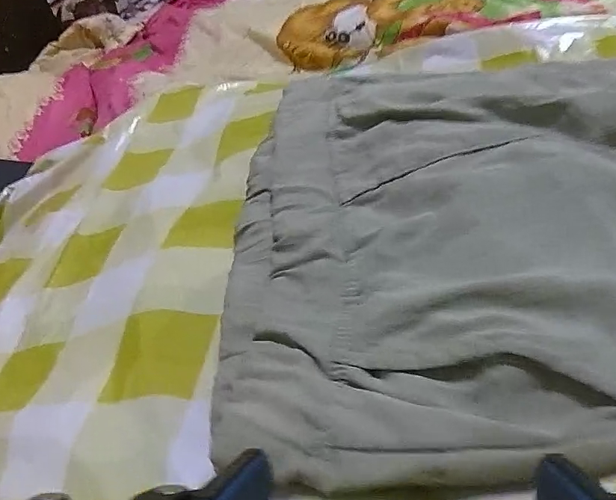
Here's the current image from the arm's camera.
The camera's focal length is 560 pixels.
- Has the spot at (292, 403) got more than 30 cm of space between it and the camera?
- No
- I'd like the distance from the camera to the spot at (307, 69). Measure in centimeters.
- About 64.6 cm
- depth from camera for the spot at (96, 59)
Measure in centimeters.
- About 94.2 cm
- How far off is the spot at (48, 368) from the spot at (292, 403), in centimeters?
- About 15.8 cm
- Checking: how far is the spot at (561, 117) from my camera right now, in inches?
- About 11.8 in
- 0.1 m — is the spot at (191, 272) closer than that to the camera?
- No
